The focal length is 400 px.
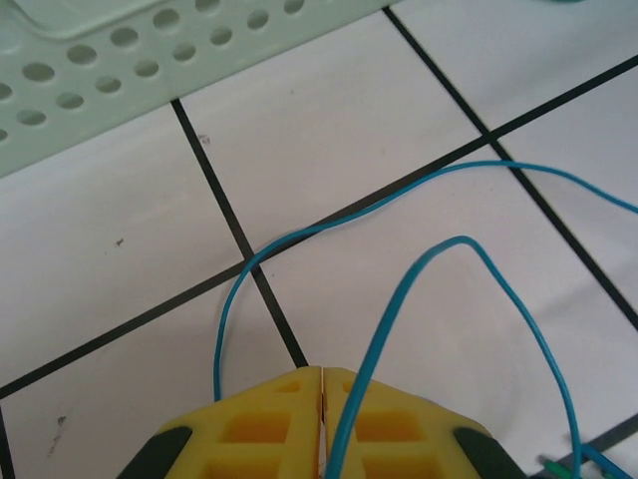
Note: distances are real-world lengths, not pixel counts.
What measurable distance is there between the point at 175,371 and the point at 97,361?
0.094 ft

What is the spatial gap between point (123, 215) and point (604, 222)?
0.174 m

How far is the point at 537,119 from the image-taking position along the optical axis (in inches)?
5.81

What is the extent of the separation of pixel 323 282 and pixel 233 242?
36 mm

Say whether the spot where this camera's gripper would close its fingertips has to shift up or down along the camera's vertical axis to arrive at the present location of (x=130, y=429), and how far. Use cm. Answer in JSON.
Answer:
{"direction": "down", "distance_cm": 2.7}

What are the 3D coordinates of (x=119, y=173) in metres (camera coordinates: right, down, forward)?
(-0.079, -0.027, 0.157)

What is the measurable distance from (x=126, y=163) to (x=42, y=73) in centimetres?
4.1

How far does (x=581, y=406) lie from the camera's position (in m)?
0.117

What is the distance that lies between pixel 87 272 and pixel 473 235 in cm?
14.0

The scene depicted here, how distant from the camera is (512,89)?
15.2 centimetres

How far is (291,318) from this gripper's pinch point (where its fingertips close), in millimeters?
41

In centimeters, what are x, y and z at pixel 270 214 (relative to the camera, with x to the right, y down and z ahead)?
(-1.7, -1.0, 14.5)

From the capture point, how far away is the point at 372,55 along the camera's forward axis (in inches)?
6.43

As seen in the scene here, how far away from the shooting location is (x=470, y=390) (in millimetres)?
121

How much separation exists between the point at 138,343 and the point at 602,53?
0.677 ft

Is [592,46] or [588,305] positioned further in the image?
[592,46]

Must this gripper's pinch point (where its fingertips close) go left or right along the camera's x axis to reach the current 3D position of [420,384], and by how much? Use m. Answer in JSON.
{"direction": "right", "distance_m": 0.031}

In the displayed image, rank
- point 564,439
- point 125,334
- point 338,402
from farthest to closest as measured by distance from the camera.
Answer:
point 125,334, point 564,439, point 338,402

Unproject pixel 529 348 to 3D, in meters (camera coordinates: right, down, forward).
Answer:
(0.067, 0.034, 0.123)

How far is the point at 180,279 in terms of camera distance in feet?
0.462

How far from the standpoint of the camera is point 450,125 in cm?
15.0

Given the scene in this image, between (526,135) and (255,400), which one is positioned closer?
(255,400)

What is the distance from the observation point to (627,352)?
0.394ft

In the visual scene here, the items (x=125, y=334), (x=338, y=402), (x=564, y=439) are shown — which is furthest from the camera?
(x=125, y=334)

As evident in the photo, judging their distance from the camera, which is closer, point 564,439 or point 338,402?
point 338,402

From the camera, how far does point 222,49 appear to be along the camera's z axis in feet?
0.491

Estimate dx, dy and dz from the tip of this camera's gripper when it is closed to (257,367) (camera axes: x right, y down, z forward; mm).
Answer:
(-21, 7, 35)
